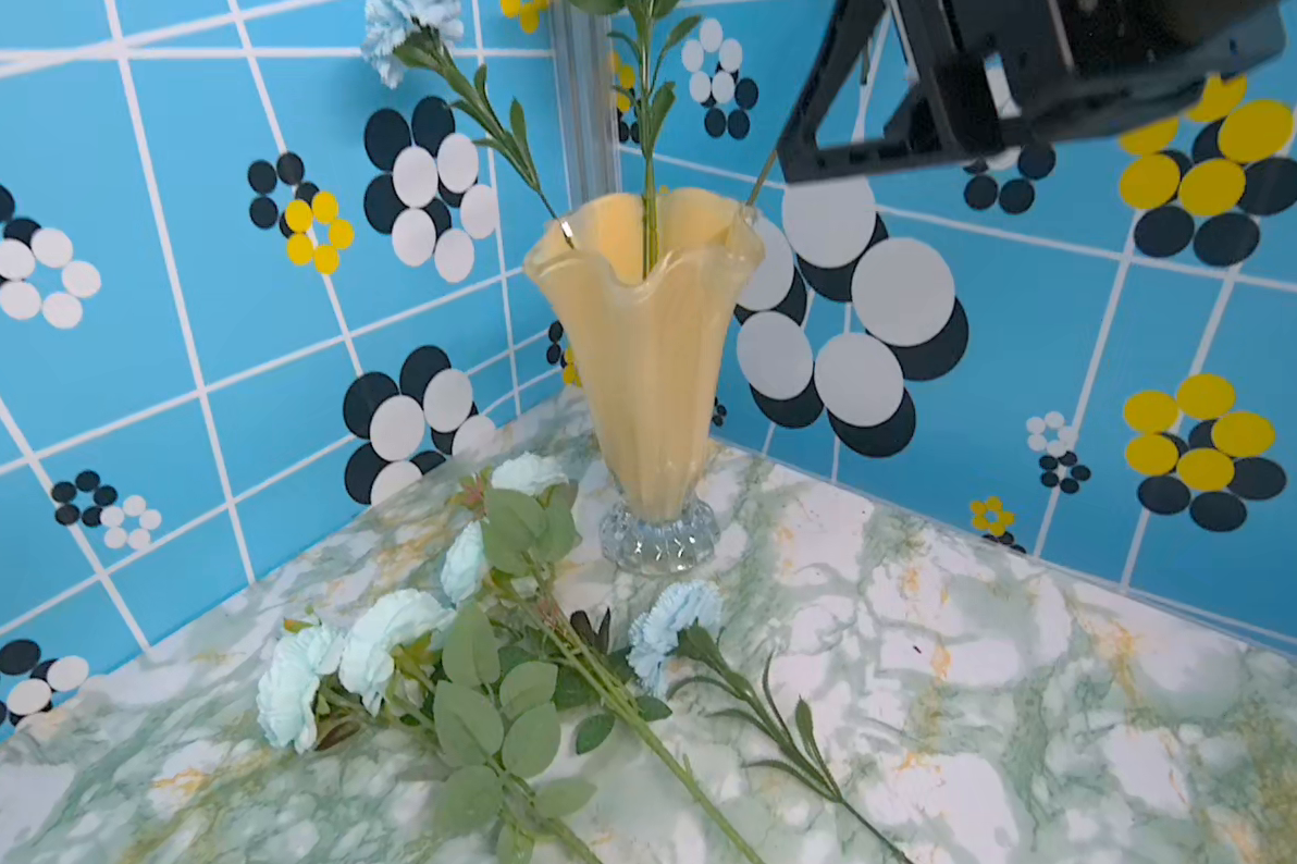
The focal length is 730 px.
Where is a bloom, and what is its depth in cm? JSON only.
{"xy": [693, 602], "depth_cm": 45.1}
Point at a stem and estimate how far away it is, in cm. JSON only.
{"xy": [563, 834], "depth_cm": 38.4}
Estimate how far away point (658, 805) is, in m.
0.405
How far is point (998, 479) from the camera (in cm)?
57.0
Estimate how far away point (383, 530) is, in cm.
63.4
